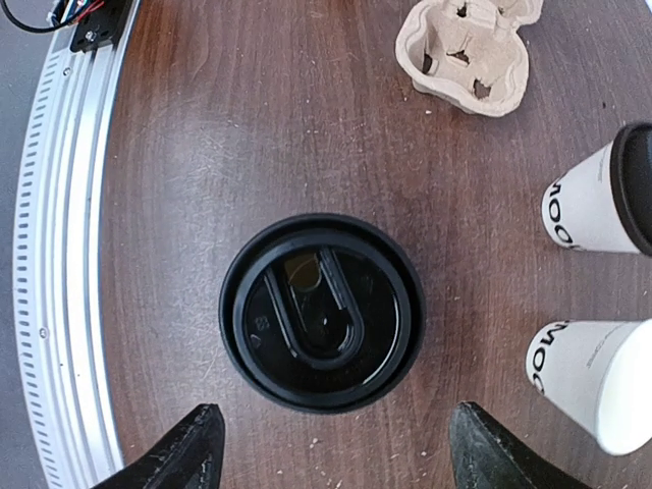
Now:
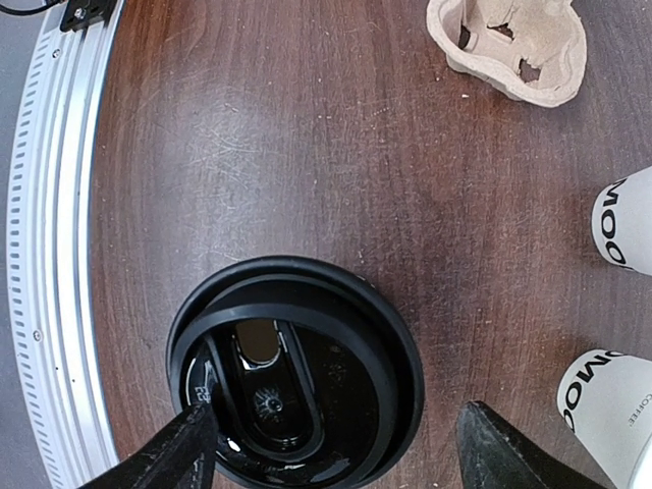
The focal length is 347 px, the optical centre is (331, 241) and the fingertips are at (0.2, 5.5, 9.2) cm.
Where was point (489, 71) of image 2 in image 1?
[447, 91]
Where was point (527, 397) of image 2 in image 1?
[498, 366]
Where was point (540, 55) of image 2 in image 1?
[491, 75]
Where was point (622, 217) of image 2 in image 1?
[566, 203]
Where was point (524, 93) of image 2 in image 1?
[474, 106]
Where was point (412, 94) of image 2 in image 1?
[384, 111]
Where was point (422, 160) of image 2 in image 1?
[393, 165]
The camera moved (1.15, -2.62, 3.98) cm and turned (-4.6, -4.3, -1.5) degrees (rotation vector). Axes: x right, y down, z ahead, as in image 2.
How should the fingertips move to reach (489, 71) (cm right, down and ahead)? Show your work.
Match in image 1: (447, 91)
Lens distortion: too large to triangulate
Estimated depth ≈ 16.0 cm
Right of the camera ≈ 8.7 cm
Down from the camera ≈ -9.3 cm
From the fingertips = (right, down, depth) − fingertips = (8.7, -9.3, 16.0) − (0.2, 5.5, 9.2) = (8.5, -14.8, 6.8) cm
If I closed now, would that point be between the fingertips? no
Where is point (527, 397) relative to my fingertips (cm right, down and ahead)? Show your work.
Match in image 1: (498, 366)
Lens distortion: too large to triangulate
Estimated depth ≈ 20.3 cm
Right of the camera ≈ 14.0 cm
Down from the camera ≈ 11.2 cm
From the fingertips = (right, down, depth) − fingertips = (14.0, 11.2, 20.3) − (0.2, 5.5, 9.2) = (13.8, 5.7, 11.1) cm
If I closed now, would that point be between the fingertips? no
